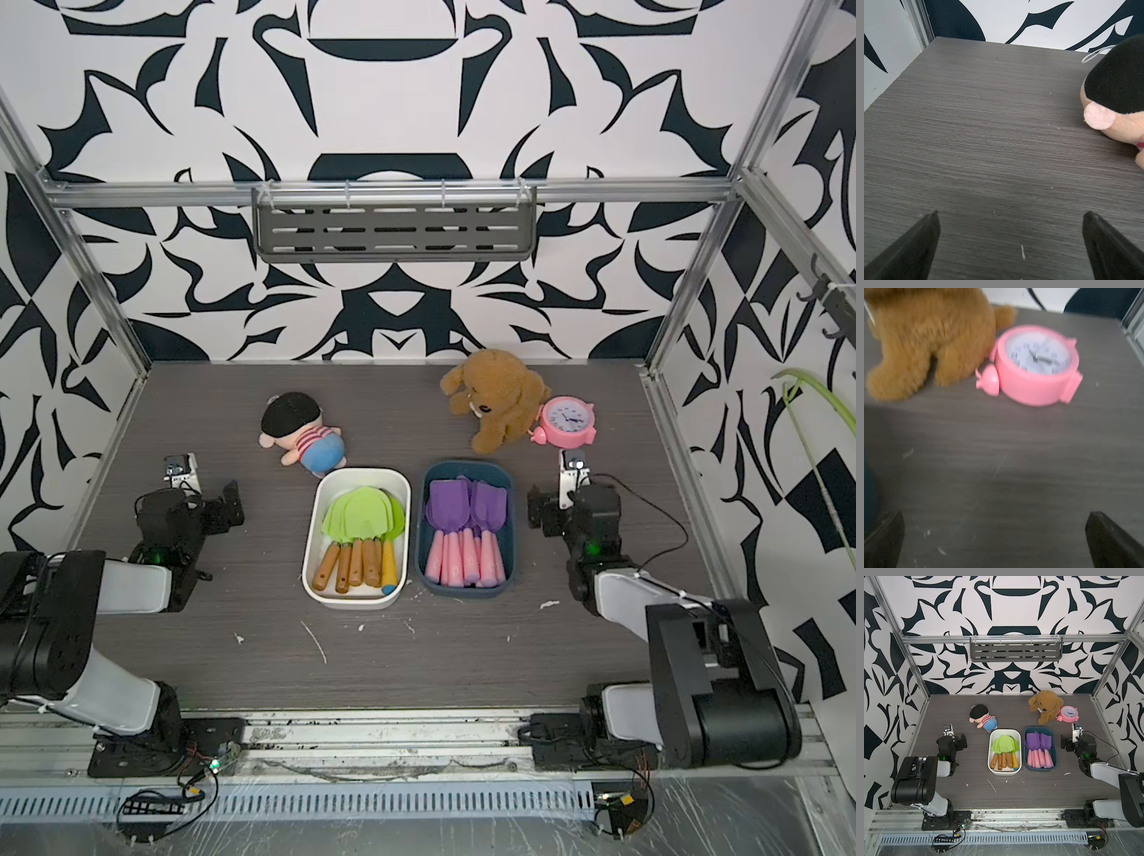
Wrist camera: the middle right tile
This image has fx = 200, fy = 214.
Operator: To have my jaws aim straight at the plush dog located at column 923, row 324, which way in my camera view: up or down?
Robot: up
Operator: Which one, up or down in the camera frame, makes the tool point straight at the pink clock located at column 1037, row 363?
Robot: up
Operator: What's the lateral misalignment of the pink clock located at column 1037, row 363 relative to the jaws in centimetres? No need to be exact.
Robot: right by 5
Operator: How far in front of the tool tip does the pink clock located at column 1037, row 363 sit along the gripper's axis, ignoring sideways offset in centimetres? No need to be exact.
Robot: 18
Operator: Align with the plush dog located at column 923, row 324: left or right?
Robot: left
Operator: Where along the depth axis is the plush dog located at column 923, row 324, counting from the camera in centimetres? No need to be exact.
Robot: 20
